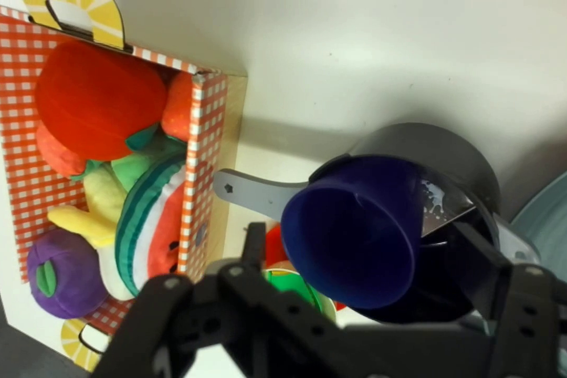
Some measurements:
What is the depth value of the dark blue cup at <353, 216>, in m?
Estimated at 0.274 m.

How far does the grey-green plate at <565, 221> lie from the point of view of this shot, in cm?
Approximately 25.0 cm.

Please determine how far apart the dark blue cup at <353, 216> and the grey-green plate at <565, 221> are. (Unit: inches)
roughly 5.3 in

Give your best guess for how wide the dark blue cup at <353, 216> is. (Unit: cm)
It's about 7.8 cm across.

